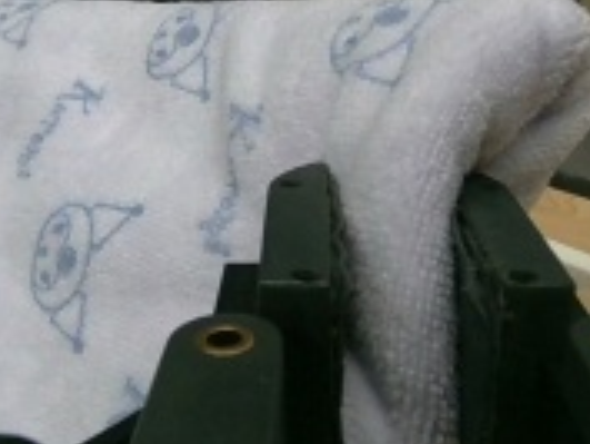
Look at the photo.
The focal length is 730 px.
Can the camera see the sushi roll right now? no
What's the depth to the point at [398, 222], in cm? 9.1
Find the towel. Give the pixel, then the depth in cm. [28, 195], 14.4 cm
